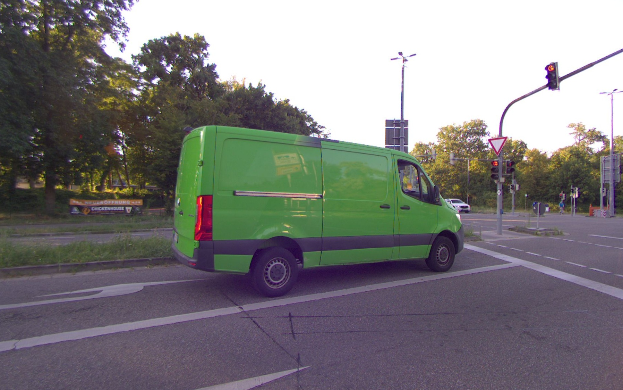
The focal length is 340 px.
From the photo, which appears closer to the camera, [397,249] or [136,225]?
[397,249]

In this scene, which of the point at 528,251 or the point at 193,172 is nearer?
the point at 193,172

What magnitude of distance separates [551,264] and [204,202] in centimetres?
742

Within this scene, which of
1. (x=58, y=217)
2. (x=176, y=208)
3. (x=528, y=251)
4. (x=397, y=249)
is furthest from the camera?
(x=58, y=217)

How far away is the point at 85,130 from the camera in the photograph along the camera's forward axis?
20.1m

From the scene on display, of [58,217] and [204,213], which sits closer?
[204,213]

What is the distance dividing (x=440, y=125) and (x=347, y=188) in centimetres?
8032

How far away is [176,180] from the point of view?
5.09m

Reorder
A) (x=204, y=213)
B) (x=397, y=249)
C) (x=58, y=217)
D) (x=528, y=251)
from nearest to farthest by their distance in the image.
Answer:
(x=204, y=213), (x=397, y=249), (x=528, y=251), (x=58, y=217)

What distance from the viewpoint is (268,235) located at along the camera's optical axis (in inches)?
201

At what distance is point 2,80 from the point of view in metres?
14.5

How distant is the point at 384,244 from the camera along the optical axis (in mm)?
6050

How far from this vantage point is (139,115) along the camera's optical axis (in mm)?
46872

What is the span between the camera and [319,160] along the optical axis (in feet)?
17.7

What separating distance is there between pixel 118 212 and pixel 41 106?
24.6ft

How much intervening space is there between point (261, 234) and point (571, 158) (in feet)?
230

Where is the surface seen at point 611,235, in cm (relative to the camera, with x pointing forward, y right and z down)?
(1354, 1190, 154)

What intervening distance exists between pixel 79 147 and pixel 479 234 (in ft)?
73.6

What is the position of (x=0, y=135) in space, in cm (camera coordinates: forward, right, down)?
(1541, -1400, -255)

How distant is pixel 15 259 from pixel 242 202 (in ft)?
14.7

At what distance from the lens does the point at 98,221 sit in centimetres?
1836

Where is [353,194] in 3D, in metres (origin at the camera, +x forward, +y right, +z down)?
(5.68, 0.70, -0.01)

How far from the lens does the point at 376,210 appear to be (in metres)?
5.98
